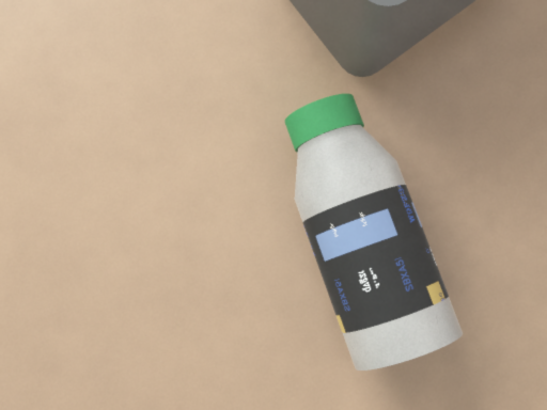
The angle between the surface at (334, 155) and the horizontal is 25 degrees.
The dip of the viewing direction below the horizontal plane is 83 degrees.
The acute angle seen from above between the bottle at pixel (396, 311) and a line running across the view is 71 degrees.
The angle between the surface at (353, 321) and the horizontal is 54 degrees.
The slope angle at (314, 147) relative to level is 41 degrees.
